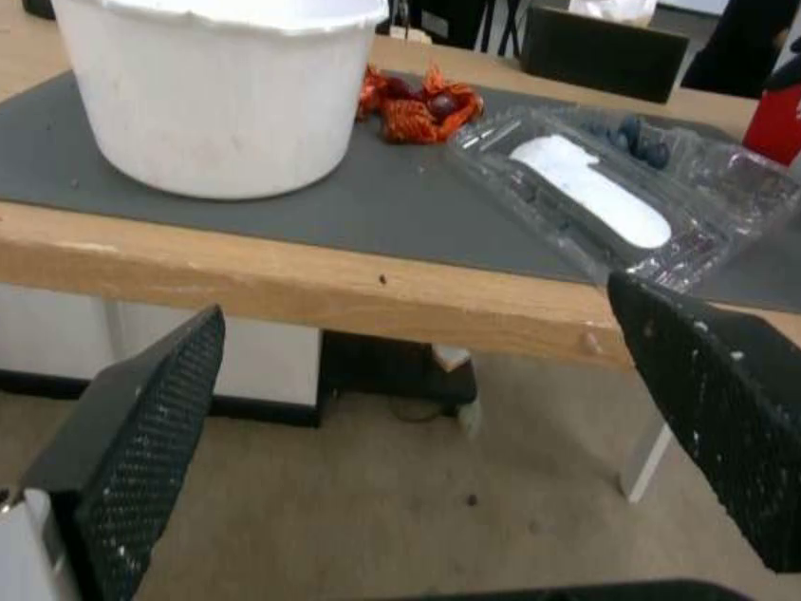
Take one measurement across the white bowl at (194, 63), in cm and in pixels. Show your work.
Actual size ≈ 17.4 cm
Edge pixels: (64, 38), (357, 95)
Apparent size = sqrt((357 - 64)^2 + (95 - 38)^2) = 298 px
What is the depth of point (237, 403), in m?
1.152
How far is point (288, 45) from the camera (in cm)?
24.9
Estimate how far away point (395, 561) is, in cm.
97.7
